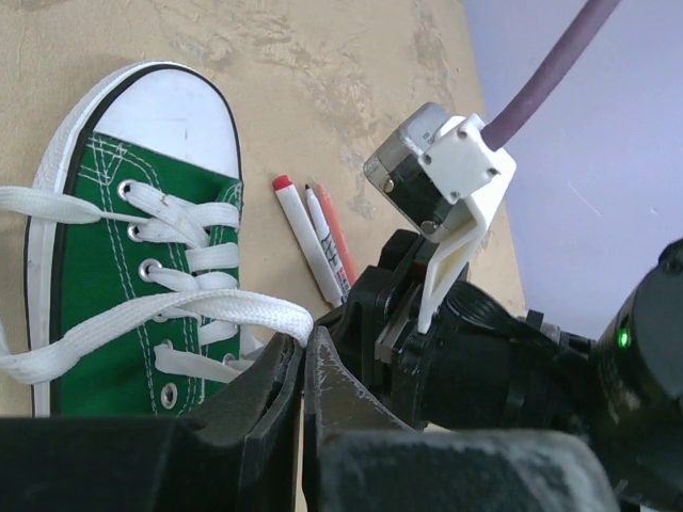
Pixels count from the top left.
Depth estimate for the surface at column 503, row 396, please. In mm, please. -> 178 mm
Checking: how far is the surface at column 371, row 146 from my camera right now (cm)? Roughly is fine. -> 40 cm
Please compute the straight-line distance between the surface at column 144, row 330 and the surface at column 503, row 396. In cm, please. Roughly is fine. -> 14 cm
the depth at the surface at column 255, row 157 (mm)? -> 293 mm
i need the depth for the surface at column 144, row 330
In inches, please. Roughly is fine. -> 7 in
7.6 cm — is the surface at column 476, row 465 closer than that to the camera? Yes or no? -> yes
